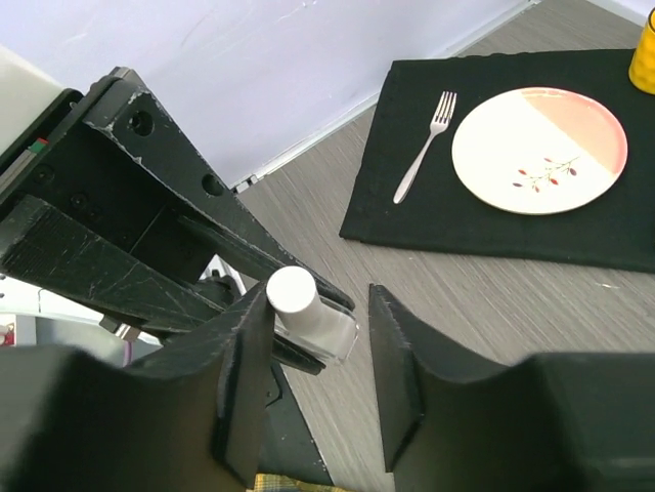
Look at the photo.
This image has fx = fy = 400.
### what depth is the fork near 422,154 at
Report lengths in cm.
58.2 centimeters

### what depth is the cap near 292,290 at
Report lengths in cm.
12.5 centimeters

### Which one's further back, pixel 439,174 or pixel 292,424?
pixel 439,174

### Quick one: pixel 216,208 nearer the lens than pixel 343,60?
yes

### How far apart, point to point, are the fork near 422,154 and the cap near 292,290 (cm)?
50.1 centimeters

